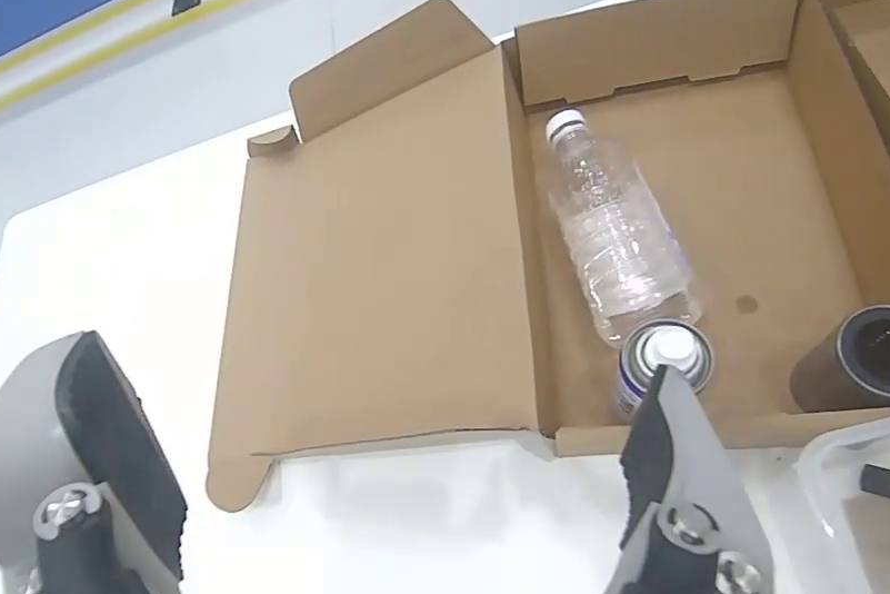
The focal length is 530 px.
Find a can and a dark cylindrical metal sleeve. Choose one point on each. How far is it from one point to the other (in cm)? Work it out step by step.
Can: at (678, 346), depth ≈ 25.7 cm
Dark cylindrical metal sleeve: at (886, 354), depth ≈ 26.6 cm
Offset across the image ≈ 12.0 cm
Depth offset = 26.6 − 25.7 = 0.9 cm
Distance = √(offset across the image² + depth offset²) = √(12.0² + 0.9²) = 12.0 cm
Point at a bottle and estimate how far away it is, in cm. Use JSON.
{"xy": [629, 260], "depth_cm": 33.5}
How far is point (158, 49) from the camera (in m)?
2.13
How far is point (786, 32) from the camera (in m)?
0.38
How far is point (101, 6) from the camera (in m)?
2.25
